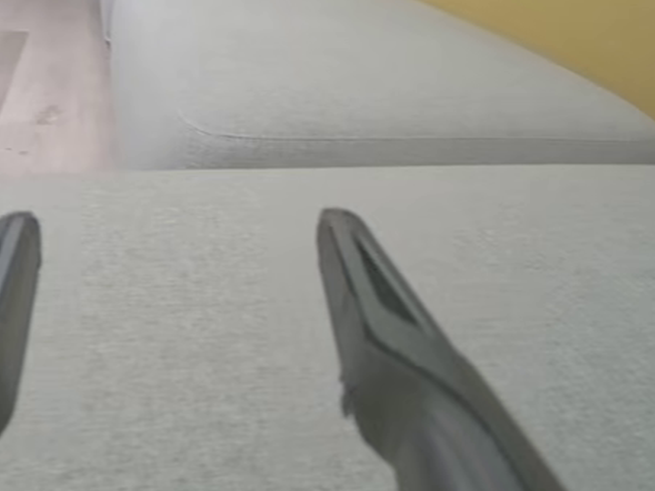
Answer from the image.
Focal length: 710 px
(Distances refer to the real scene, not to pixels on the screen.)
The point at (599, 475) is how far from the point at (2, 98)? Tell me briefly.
About 161.9 cm, straight-line.
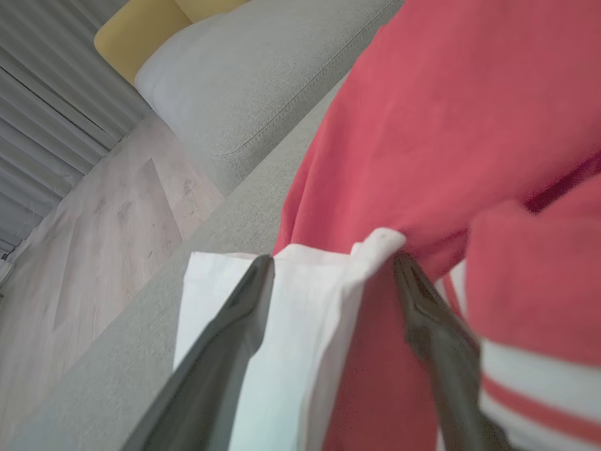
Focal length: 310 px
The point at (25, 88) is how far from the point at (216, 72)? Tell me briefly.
About 295.8 cm, straight-line.
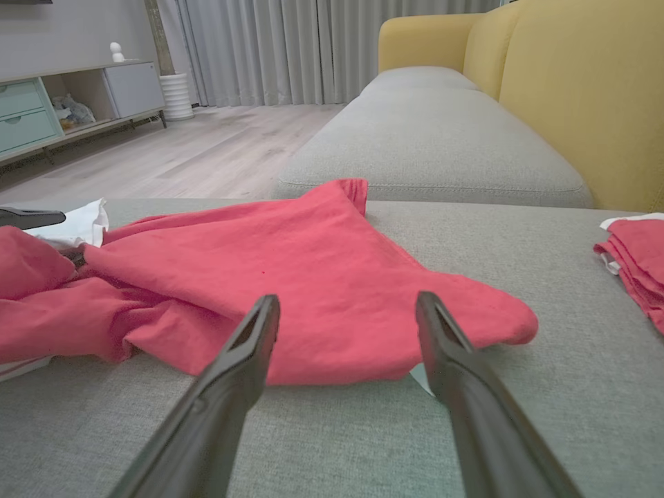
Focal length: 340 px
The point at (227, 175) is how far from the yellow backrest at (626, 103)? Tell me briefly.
About 154.8 cm, straight-line.
